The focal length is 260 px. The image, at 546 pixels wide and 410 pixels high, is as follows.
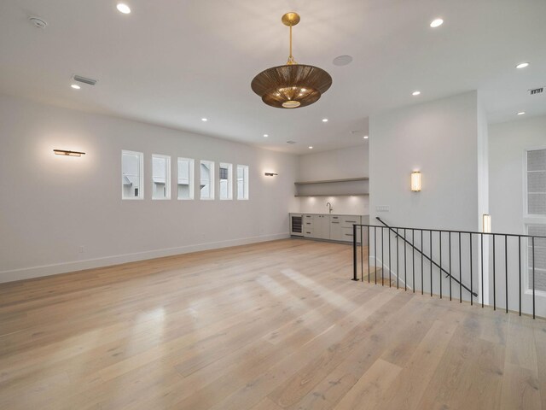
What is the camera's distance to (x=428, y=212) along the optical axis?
4949 millimetres

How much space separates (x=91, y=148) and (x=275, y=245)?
5.46 m

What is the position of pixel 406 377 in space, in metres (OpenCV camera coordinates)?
(1.04, 1.34, 2.00)

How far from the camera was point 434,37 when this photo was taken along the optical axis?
9.84 ft

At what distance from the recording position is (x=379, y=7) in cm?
254

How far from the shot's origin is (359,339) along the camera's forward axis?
2.55 m

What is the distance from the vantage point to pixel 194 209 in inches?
284

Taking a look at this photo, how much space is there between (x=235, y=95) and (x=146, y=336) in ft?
12.7

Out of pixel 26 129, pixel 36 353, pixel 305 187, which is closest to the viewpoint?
pixel 36 353

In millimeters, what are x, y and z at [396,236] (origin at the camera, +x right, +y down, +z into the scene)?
(2532, 640, 5270)

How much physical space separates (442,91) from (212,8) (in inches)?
160

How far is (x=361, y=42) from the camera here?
10.1 feet

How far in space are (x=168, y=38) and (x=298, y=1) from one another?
1574mm

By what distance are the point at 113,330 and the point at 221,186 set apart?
557 centimetres

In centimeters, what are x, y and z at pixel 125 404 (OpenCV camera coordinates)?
(-100, 136, 175)

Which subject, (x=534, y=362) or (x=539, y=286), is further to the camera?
(x=539, y=286)

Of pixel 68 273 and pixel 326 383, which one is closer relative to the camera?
pixel 326 383

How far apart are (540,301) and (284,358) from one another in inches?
264

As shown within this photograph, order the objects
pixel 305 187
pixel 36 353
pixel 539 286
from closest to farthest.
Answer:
pixel 36 353 → pixel 539 286 → pixel 305 187

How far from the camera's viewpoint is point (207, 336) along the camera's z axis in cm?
265

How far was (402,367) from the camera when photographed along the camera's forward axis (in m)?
2.12

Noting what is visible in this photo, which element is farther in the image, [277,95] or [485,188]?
[485,188]

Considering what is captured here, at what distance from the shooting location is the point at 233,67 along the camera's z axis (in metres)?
3.64
